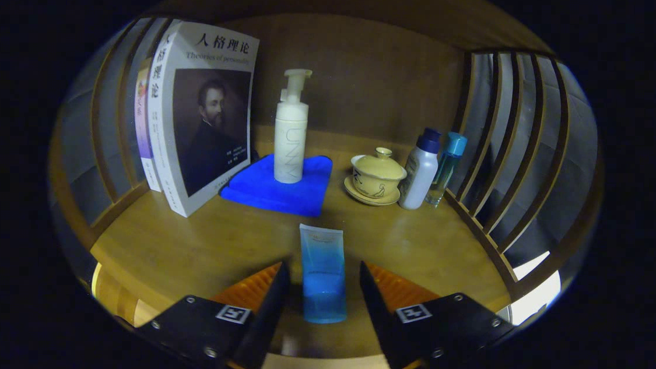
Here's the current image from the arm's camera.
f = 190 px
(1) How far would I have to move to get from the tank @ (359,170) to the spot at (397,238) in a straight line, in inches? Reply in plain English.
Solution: I can't spot any tank.
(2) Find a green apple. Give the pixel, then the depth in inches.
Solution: I can't answer that: there isn't a green apple in the photo.
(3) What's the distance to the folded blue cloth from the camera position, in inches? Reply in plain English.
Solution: The depth is 9.3 inches.
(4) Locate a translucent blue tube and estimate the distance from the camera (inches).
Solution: (322,271), 5.0 inches
